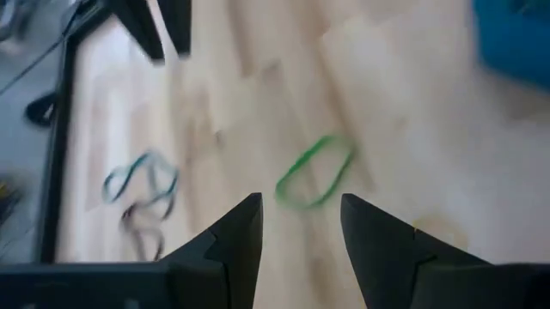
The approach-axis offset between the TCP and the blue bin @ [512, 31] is 6 cm.
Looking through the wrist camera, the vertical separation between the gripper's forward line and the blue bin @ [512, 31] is 7 cm up.
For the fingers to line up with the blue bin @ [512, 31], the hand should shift 11 cm to the right.
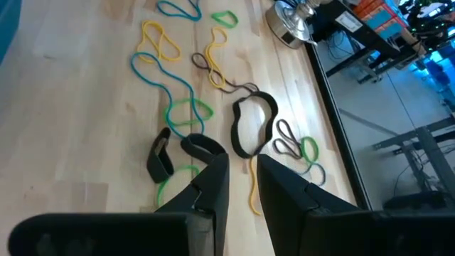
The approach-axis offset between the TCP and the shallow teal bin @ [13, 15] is 12 cm.
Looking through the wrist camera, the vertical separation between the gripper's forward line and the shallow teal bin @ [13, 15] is 8 cm up.
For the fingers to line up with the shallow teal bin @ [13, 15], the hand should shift 19 cm to the left.
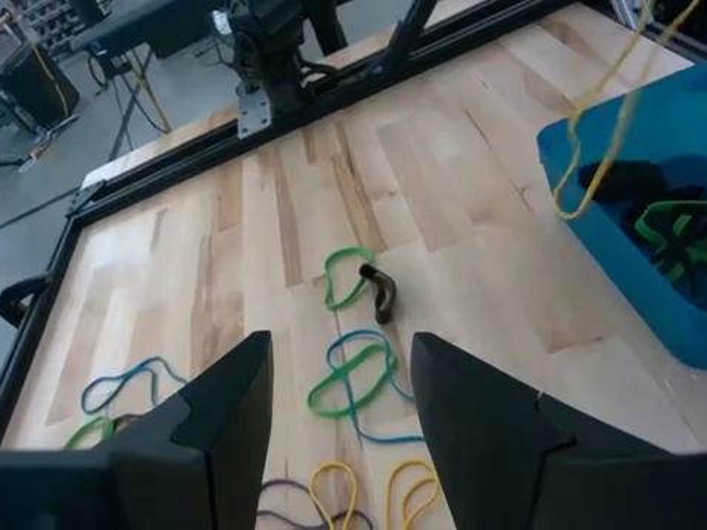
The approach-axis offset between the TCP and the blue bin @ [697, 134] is 26 cm.
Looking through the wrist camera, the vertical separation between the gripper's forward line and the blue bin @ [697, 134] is 3 cm up.
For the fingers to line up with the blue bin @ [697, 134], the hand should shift 28 cm to the right.
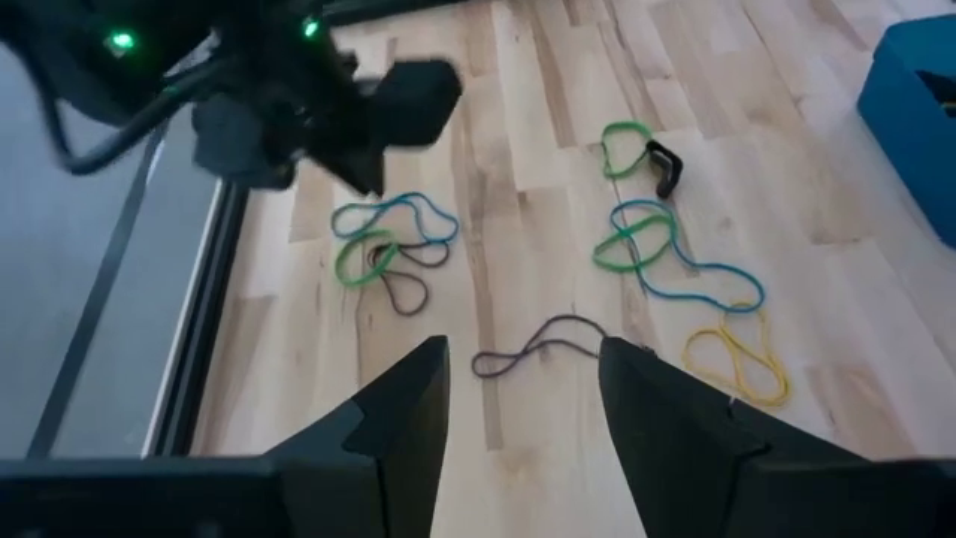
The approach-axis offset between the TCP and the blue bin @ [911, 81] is 28 cm.
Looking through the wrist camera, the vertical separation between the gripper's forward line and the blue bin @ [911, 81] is 7 cm up.
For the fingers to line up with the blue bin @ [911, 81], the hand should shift 31 cm to the right.
